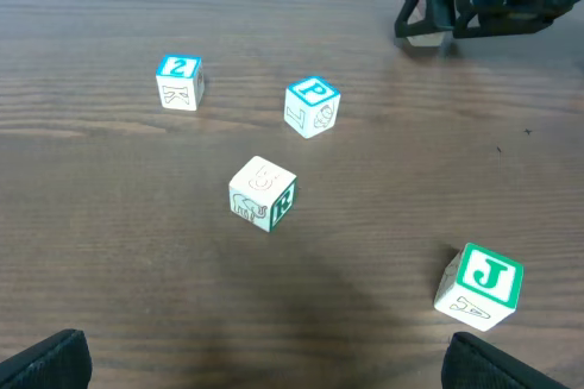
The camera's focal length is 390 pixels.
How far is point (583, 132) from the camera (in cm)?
31.1
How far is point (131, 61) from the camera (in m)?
0.351
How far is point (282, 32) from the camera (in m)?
0.388
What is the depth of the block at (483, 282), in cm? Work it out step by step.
True span ~ 4.1 cm
Edges: (465, 323), (496, 254)
Span in the image = sqrt((496 - 465)**2 + (323 - 254)**2) = 76 px
Distance = focal length * true span / span in the image = 390 * 4.1 / 76 = 21.0 cm
